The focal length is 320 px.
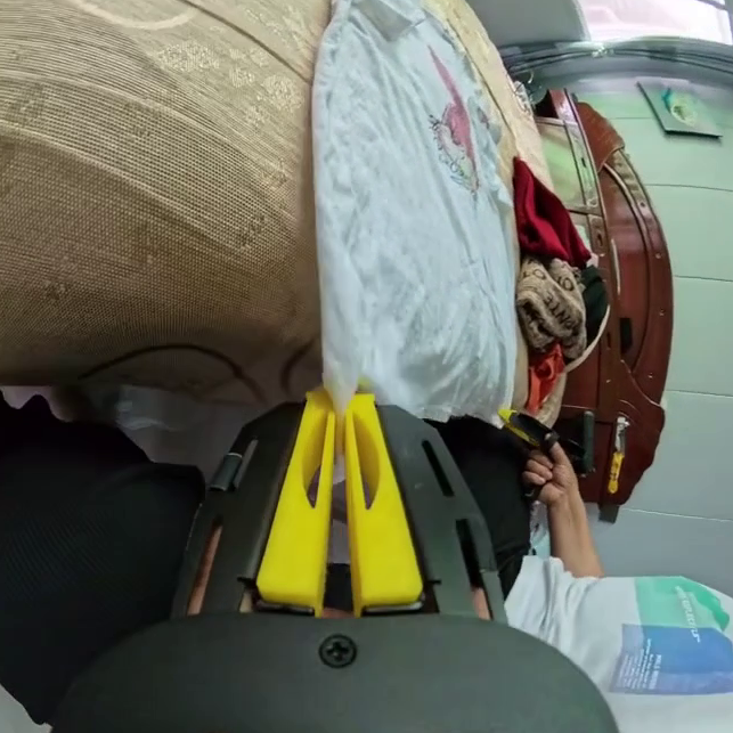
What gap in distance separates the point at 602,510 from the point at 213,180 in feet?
5.187

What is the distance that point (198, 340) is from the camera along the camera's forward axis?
161 millimetres

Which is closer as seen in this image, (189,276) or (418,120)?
(189,276)

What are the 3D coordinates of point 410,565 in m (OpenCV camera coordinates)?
(0.011, 0.044, 0.063)

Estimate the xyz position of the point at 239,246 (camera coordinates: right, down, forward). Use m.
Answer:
(-0.059, -0.058, 0.141)

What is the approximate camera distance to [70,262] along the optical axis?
92 millimetres

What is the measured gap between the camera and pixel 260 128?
0.138 m

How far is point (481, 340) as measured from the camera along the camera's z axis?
0.390m

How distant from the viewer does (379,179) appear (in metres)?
0.221

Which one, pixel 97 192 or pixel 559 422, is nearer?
pixel 97 192

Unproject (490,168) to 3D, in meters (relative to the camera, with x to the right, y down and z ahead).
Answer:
(0.226, -0.358, 0.503)

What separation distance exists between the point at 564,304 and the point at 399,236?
1.944 feet

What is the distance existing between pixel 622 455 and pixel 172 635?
1.477 meters

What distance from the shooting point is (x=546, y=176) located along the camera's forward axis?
1.234m

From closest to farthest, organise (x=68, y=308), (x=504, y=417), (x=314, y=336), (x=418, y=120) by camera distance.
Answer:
(x=68, y=308)
(x=314, y=336)
(x=418, y=120)
(x=504, y=417)

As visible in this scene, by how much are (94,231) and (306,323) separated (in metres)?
0.125

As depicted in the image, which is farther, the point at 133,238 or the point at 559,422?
the point at 559,422

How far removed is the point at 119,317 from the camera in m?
0.122

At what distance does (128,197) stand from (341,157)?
12.5 cm

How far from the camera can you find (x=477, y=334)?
37.5 cm

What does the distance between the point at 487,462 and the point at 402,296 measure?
418 mm

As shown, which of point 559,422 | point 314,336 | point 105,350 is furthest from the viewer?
point 559,422

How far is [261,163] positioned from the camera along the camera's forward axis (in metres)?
0.139
